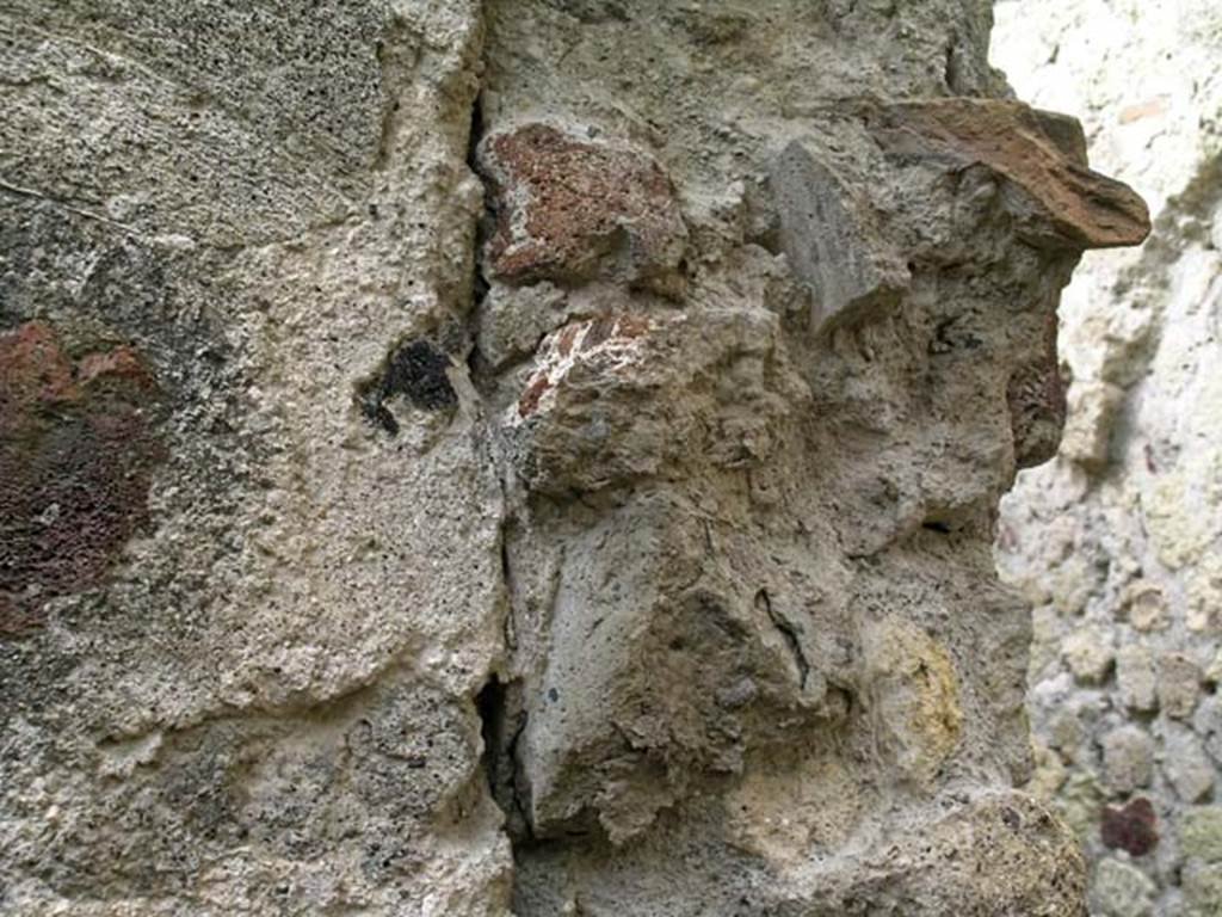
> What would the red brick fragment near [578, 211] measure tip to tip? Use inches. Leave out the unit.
3.4
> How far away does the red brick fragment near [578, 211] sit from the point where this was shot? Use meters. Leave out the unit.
0.842
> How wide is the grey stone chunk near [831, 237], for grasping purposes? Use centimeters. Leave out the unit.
3.7
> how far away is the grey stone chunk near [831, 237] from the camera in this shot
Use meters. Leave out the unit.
0.894
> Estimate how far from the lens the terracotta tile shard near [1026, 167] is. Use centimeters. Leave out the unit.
91.1
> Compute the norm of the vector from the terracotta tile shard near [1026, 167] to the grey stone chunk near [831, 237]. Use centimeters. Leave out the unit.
9.2
